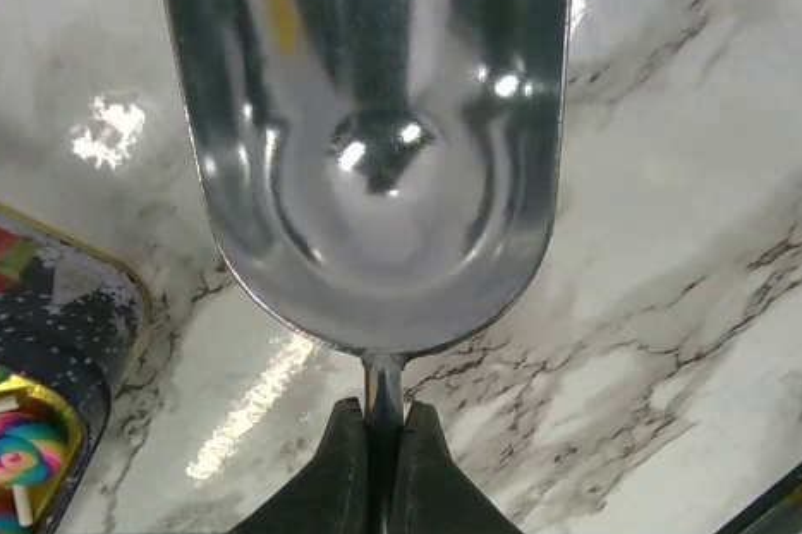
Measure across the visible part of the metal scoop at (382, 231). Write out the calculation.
Actual size ~ 5.8 cm
Edges: (213, 231), (550, 231)
Apparent size = 550 - 213 = 337 px
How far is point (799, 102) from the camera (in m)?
0.178
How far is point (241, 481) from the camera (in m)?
0.210
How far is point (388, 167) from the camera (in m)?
0.110
